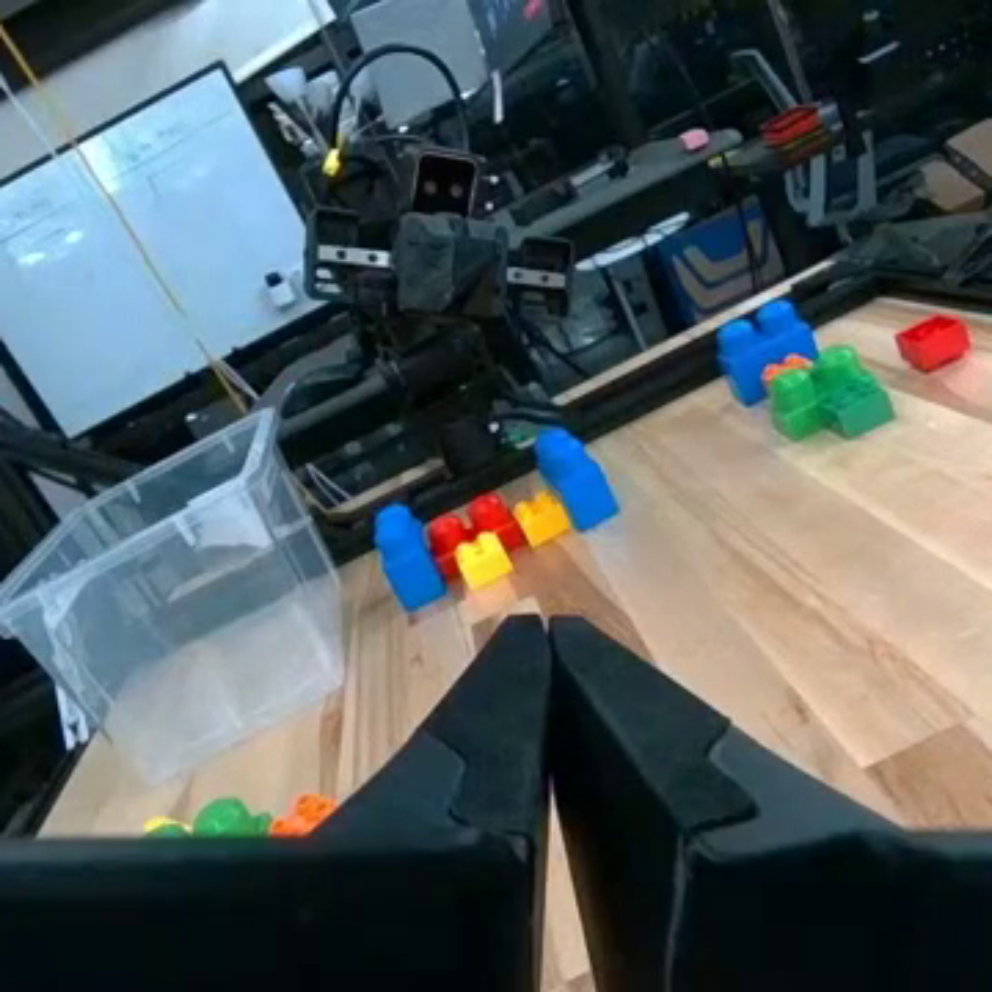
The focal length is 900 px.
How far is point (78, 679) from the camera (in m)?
0.51
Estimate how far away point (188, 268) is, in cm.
341.6
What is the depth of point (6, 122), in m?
3.33
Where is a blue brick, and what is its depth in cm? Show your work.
Pixel: (400, 535)
Endpoints: (388, 509), (425, 604)
Span in the image = √((425 − 388)² + (604 − 509)²) = 102 px
Actual span ≈ 7.2 cm
Depth = focal length × actual span ÷ span in the image = 900 × 7.2 ÷ 102 = 63.5 cm
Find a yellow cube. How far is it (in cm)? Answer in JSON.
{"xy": [486, 566], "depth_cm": 60.3}
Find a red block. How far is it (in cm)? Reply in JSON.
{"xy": [938, 343], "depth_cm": 57.1}
